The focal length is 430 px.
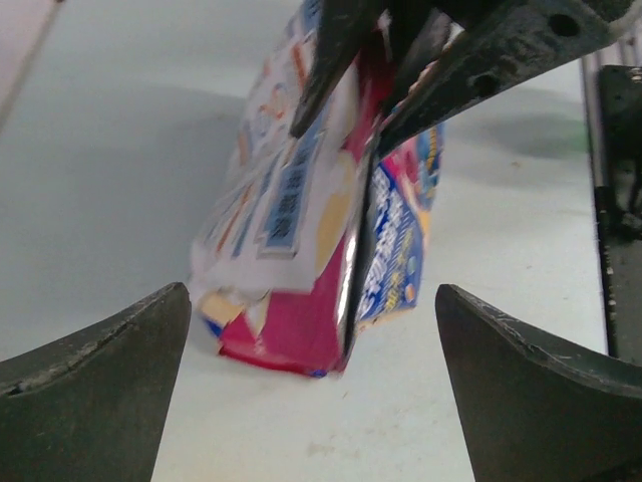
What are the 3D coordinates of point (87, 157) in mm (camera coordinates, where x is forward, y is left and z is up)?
(510, 280, 101)

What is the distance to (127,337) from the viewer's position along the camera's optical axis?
0.10 m

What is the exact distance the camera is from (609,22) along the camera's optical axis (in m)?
0.10

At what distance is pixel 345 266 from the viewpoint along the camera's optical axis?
167 mm

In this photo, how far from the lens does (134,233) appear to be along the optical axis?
47.1 cm

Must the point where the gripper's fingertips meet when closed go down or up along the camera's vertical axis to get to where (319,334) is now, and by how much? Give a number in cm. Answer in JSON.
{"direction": "down", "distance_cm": 2.0}

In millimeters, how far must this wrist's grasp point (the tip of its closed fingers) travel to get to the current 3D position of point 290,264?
45

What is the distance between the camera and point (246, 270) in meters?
0.22

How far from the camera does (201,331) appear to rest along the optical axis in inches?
16.87

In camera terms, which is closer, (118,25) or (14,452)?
(14,452)

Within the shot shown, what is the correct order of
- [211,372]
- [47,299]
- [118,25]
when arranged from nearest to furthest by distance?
[211,372], [47,299], [118,25]

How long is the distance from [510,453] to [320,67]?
0.13m

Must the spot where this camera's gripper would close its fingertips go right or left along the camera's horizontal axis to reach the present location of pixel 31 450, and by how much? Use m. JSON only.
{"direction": "left", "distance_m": 0.042}

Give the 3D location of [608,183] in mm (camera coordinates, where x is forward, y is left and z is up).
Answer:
(473, -315, 63)

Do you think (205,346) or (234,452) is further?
(205,346)

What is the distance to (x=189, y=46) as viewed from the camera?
1.870 ft

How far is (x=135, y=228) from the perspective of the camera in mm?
473

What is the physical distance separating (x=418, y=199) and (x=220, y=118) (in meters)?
0.32

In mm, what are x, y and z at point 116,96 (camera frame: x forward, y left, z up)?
(542, 260, 183)

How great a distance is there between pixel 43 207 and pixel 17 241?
4.6cm

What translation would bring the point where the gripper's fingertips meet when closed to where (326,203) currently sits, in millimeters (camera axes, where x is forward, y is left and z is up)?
(32, -7, 34)

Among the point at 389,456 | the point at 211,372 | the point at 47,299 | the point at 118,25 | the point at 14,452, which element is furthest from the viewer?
the point at 118,25

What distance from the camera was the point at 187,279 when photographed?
0.45 meters

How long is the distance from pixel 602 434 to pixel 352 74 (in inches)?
6.21

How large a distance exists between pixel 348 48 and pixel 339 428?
0.34m

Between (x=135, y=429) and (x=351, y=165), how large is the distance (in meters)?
0.12

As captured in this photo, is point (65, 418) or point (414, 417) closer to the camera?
point (65, 418)
